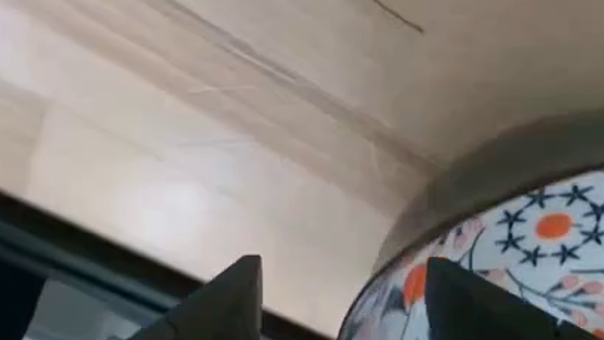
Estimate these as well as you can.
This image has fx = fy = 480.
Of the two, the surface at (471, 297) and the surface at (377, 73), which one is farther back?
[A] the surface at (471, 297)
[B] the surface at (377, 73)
[B]
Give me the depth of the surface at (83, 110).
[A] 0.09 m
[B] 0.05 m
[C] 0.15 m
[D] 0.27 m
[C]
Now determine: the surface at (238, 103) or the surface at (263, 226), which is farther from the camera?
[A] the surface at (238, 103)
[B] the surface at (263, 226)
[B]
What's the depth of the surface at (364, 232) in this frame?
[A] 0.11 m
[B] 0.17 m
[B]
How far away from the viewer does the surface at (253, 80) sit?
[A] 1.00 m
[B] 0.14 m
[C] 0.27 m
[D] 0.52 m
[B]
